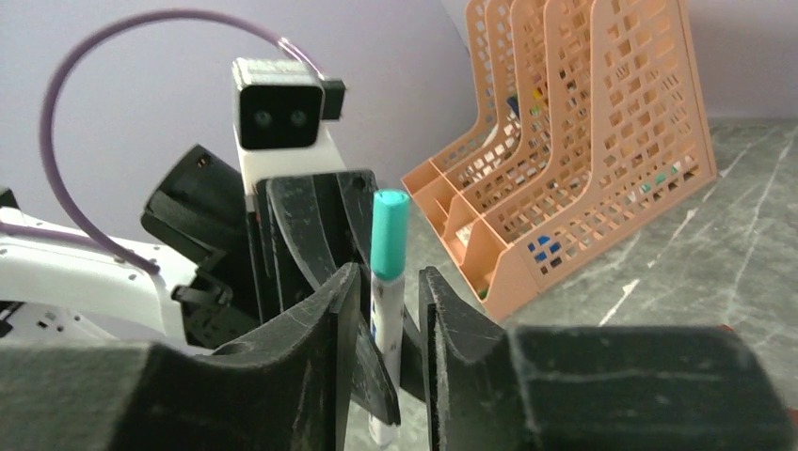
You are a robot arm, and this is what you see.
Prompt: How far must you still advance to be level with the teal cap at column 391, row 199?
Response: The teal cap at column 391, row 199: 1.5 centimetres.

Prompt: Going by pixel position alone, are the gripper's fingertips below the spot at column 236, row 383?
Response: No.

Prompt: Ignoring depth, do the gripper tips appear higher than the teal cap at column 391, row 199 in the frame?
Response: No.

